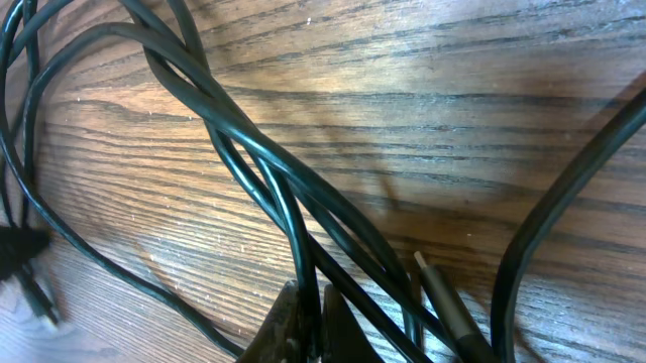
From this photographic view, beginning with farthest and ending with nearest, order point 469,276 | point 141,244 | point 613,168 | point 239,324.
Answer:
point 141,244 → point 239,324 → point 469,276 → point 613,168

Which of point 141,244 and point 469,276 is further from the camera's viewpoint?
point 141,244

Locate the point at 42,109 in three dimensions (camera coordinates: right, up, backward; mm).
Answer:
(-158, 40, -185)

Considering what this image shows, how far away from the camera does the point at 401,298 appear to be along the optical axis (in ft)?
0.30

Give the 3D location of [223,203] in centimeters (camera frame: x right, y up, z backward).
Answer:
(-3.9, -0.9, -13.2)

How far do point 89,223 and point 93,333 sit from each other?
0.09 meters

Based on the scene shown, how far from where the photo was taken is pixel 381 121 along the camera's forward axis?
9.4 cm

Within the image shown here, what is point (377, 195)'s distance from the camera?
0.328ft

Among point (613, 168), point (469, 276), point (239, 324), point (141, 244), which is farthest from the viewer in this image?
point (141, 244)

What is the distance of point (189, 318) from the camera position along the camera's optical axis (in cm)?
16.0

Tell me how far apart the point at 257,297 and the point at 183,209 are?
2.02 inches

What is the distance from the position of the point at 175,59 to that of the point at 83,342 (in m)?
0.25

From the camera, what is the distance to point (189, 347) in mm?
171

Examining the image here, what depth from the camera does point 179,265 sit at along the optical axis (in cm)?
15.7

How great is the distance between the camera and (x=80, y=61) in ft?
0.51

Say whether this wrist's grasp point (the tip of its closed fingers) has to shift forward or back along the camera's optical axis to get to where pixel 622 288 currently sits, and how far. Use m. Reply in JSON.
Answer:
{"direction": "back", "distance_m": 0.019}

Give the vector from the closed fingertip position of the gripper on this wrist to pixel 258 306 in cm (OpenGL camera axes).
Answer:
(-2.6, -1.8, -4.3)

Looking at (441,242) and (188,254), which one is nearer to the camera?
(441,242)

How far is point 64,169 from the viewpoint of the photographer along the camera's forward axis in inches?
7.46

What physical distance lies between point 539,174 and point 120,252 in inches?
7.79

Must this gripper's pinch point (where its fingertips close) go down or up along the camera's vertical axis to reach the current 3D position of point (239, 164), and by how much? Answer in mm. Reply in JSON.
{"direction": "up", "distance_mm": 39}

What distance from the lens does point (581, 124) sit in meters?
0.07

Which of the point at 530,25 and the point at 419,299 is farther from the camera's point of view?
the point at 419,299

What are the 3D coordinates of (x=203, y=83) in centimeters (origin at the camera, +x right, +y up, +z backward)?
(-3.0, 2.5, -8.3)

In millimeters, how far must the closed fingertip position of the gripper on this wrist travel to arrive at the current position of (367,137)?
49

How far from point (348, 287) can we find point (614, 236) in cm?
6.4
